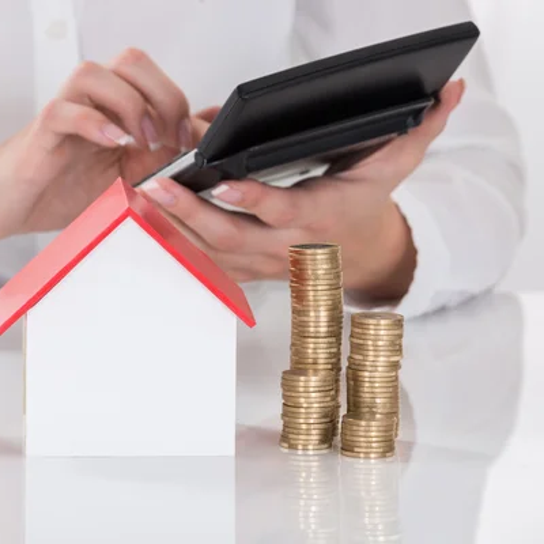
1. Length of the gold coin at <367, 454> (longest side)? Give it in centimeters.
2cm end to end.
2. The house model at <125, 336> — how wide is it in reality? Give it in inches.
4in wide.
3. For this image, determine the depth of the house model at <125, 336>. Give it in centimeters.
I'd say 71cm.
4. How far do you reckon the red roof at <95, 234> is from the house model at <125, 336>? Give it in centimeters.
Roughly 4cm.
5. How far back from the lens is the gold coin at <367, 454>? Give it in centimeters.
Close to 70cm.
